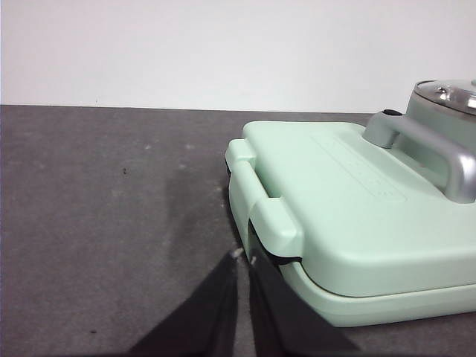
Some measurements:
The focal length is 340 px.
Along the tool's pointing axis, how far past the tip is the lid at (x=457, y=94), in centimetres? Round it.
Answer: The lid at (x=457, y=94): 28cm.
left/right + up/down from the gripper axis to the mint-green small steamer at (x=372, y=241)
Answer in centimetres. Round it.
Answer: Move 8cm right and 5cm down.
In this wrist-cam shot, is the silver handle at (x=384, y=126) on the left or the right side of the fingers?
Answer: Right for the silver handle at (x=384, y=126).
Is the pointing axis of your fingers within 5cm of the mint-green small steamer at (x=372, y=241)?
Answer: no
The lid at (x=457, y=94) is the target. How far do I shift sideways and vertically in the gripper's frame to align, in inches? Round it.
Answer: It's 9in right and 1in up in the gripper's frame.
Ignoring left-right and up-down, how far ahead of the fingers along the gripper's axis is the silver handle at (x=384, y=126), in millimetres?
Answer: 246mm or so.
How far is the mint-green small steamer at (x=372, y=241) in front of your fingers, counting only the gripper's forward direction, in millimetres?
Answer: Around 88mm to go.
